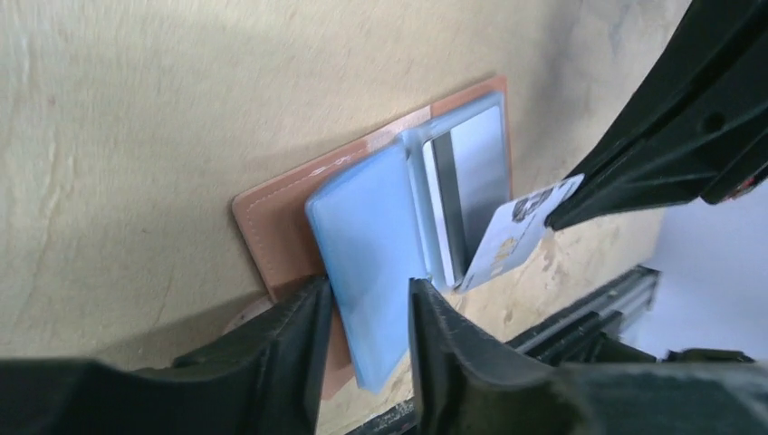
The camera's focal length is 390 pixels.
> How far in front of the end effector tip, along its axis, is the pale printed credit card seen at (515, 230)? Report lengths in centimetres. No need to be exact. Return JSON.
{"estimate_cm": 5}
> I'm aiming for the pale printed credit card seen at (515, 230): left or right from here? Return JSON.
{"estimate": "right"}
